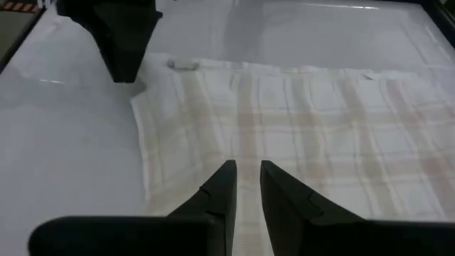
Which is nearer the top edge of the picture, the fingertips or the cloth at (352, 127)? the cloth at (352, 127)
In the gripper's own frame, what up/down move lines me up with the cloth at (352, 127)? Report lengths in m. 0.048 m down
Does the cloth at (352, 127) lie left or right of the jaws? right
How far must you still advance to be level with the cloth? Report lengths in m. 0.186 m
